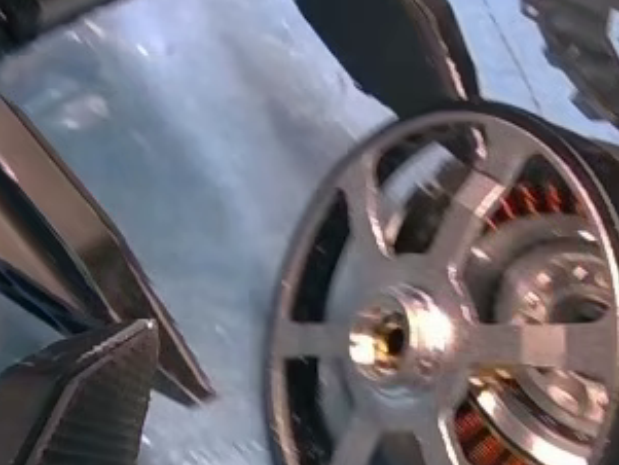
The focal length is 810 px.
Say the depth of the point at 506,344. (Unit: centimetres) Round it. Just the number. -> 14
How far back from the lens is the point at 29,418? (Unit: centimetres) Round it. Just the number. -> 7
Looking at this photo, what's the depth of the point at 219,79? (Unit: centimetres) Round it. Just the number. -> 22
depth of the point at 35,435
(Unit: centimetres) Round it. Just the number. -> 7
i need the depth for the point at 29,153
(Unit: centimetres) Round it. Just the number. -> 12
